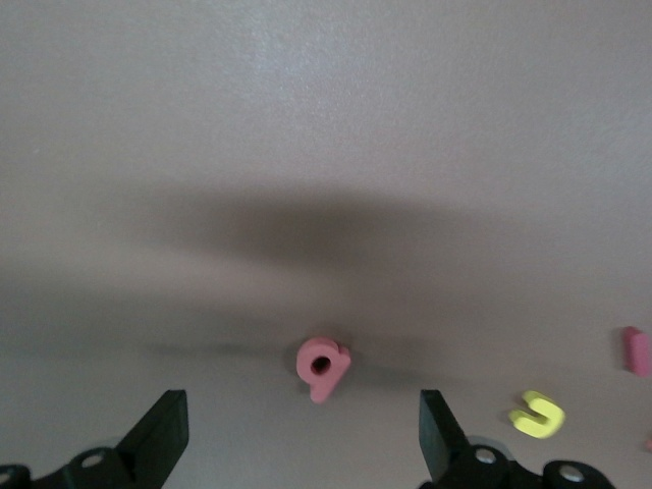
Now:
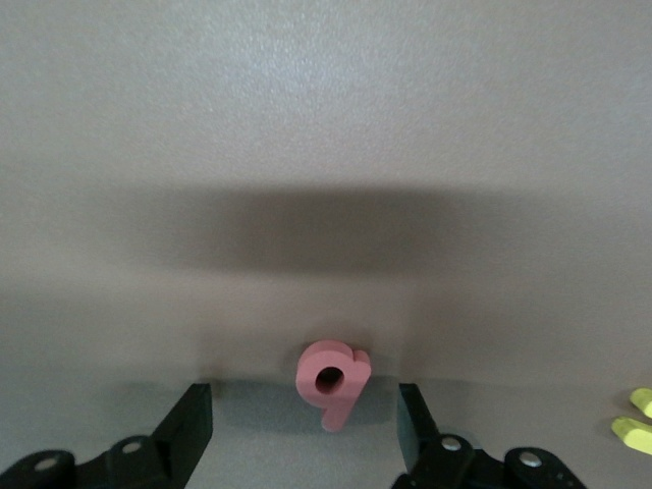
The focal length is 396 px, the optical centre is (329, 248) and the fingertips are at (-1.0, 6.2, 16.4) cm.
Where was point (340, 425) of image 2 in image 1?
[324, 397]
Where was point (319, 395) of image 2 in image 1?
[311, 376]
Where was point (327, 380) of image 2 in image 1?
[317, 365]
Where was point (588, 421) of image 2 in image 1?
[494, 411]
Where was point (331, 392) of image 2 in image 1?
[320, 374]
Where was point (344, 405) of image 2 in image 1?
[329, 384]
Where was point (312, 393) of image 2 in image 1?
[307, 374]
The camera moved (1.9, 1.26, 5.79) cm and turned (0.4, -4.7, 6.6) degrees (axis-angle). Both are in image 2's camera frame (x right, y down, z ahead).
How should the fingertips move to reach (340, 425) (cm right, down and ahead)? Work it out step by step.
In image 1: (324, 397)
Lens distortion: small
Without the rotation = (324, 397) rotated by (-0.4, 4.7, -6.6) degrees = (374, 398)
Shift in x = 374 − 340 = 34 px
Pixels from centre = 374 − 329 = 45 px
Depth = (focal length × move right − pixels from centre × move ahead) / shift = (396 × 1.9 − 45 × 5.79) / 34 = (752.4 − 260.55) / 34 = 491.85 / 34 = 14.5 cm
Right of the camera = (x − centre x) × depth / focal length = (340 − 329) × 14.5 / 396 = 0.4 cm
Down from the camera = (y − centre y) × depth / focal length = (425 − 248) × 14.5 / 396 = 6.5 cm
Offset = (right, down, depth) − fingertips = (0.4, 6.5, 14.5) − (-1.0, 6.2, 16.4) = (1.4, 0.3, -1.9) cm
Between the fingers? yes
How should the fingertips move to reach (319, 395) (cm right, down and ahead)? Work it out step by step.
In image 1: (311, 376)
Lens distortion: small
Without the rotation = (311, 376) rotated by (-0.4, 4.7, -6.6) degrees = (358, 379)
Shift in x = 358 − 319 = 39 px
Pixels from centre = 358 − 329 = 29 px
Depth = (focal length × move right − pixels from centre × move ahead) / shift = (396 × 1.9 − 29 × 5.79) / 39 = (752.4 − 167.91) / 39 = 584.49 / 39 = 15.0 cm
Right of the camera = (x − centre x) × depth / focal length = (319 − 329) × 15.0 / 396 = -0.4 cm
Down from the camera = (y − centre y) × depth / focal length = (395 − 248) × 15.0 / 396 = 5.6 cm
Offset = (right, down, depth) − fingertips = (-0.4, 5.6, 15.0) − (-1.0, 6.2, 16.4) = (0.6, -0.6, -1.4) cm
Between the fingers? yes
